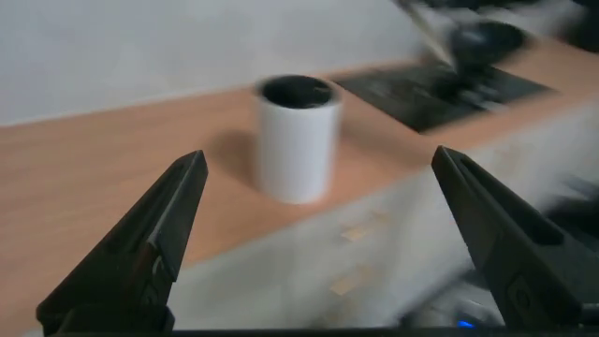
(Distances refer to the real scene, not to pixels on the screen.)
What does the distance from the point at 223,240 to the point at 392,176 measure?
0.352 meters

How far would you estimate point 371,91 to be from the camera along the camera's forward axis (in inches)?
36.99

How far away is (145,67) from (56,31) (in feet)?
0.621

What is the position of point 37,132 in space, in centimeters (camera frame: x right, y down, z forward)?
(-56.5, -8.8, 64.2)

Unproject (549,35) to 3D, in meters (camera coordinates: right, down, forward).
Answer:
(1.262, -0.692, 1.482)

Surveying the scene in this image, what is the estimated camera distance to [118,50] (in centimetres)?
71.9

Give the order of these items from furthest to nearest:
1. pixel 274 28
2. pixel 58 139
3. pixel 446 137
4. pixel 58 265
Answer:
pixel 274 28
pixel 446 137
pixel 58 139
pixel 58 265

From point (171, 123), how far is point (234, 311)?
0.442 m

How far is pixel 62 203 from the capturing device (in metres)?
0.491

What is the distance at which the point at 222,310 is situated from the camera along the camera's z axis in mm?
532

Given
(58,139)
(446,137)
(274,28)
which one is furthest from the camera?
(274,28)

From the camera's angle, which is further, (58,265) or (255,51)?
(255,51)

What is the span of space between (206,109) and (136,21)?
25.5 cm

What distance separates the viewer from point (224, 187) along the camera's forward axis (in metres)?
0.546

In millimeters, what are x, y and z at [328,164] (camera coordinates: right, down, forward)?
(54, -15, 534)

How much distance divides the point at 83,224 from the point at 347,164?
1.568 ft

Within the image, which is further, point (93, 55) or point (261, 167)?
point (93, 55)

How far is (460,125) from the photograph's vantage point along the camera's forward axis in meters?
0.812

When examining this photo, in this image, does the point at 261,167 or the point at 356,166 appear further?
the point at 356,166

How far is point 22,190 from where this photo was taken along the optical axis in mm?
509

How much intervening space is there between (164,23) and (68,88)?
10.83 inches

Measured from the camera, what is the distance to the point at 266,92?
0.453 m

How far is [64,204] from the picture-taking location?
489 millimetres
